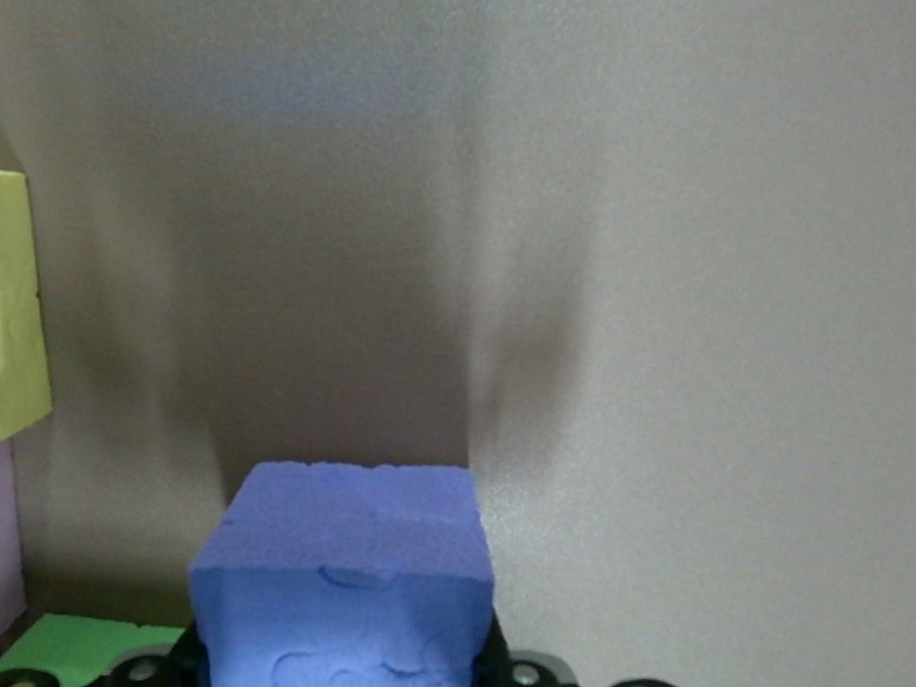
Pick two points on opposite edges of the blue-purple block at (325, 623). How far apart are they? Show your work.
Physical size ~ 5.6 cm
Edge pixels: (198, 623), (489, 623)
Size in the image = 489 - 198 = 291 px
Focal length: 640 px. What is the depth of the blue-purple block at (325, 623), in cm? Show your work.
Depth = focal length * physical size / size in the image = 640 * 5.6 / 291 = 12.3 cm
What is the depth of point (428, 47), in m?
0.14
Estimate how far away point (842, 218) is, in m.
0.15
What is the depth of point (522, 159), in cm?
15.0
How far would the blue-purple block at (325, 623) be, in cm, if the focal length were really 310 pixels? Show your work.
Depth = focal length * physical size / size in the image = 310 * 5.6 / 291 = 6.0 cm
